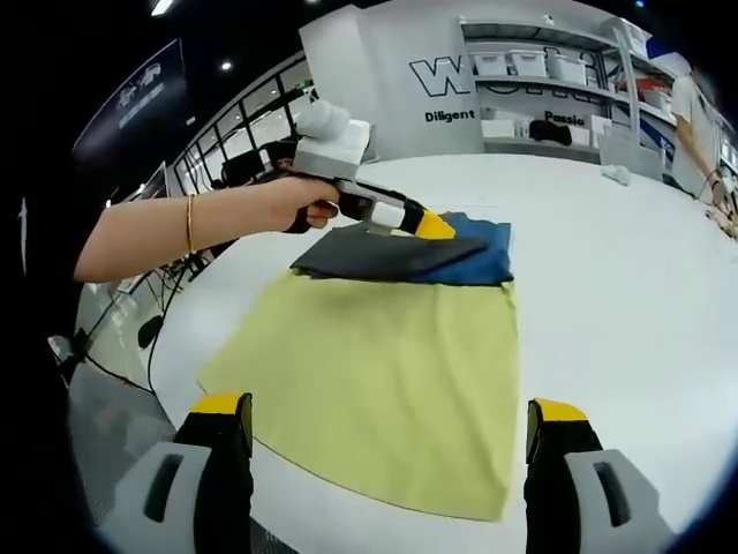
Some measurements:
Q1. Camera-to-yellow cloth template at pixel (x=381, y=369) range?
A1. Depth: 21.5 cm.

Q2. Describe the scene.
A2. A hand-held gripper with a yellow tip reaches over dark grey and blue fabric at the far edge of a yellow cloth on a white table. Two more yellow-tipped gripper jaws show at the bottom of the view. Behind the table are shelves with white bins, a wall with lettering, and a person at the right edge.

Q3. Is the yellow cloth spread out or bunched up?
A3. The yellow cloth is spread out mostly flat.

